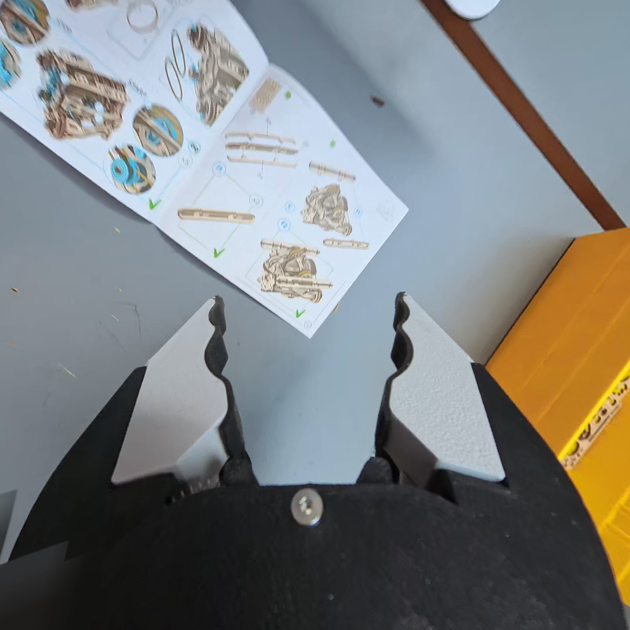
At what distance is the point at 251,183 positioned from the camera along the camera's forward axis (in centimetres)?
20.0

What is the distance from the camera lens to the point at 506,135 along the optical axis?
0.244 m

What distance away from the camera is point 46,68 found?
0.541 ft

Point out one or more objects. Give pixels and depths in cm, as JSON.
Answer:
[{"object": "booklet", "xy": [233, 176], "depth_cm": 19.7}, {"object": "bin", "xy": [562, 344], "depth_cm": 22.6}, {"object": "table", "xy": [443, 151], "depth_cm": 23.5}]

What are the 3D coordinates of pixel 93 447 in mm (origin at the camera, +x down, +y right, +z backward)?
(31, -53, -63)

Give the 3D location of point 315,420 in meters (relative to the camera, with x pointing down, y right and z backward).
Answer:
(0.100, 0.001, -0.258)

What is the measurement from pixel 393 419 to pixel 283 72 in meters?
0.237

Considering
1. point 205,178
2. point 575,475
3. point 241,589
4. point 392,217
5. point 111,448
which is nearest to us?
point 241,589

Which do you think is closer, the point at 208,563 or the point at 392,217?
the point at 208,563

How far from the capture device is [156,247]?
0.670 ft

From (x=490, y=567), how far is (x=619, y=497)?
1.331 feet

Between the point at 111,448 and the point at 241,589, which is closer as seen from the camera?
the point at 241,589

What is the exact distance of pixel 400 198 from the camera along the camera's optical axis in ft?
0.773

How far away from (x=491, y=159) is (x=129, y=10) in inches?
11.23

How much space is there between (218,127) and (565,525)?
0.252 m

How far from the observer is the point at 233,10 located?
0.172 m

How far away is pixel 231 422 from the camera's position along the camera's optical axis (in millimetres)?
73

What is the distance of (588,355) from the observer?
0.205 meters
